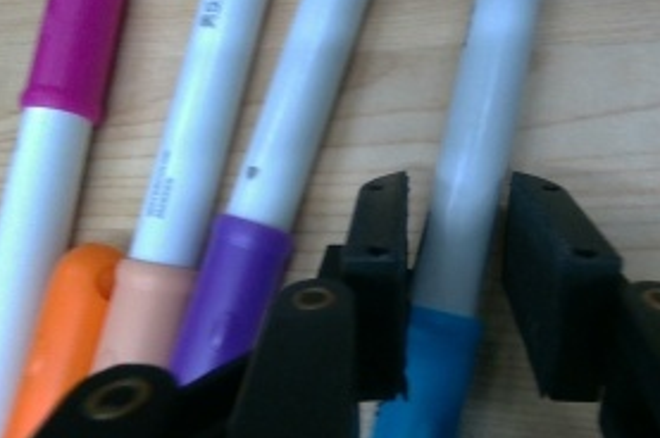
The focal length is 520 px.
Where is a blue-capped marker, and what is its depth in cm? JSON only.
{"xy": [420, 420], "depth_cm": 8.1}
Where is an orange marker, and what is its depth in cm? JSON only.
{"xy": [72, 315], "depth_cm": 11.0}
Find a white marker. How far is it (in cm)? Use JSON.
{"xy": [156, 272], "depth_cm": 10.9}
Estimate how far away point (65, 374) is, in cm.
10.8
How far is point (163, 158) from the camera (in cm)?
11.5
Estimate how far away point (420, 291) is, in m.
0.101
